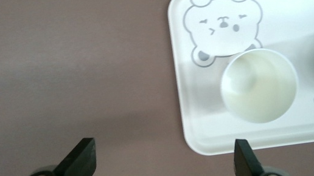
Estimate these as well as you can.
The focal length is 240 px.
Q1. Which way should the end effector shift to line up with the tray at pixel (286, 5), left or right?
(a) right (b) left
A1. a

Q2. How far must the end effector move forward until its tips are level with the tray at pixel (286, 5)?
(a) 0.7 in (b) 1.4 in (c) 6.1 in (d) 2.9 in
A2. c

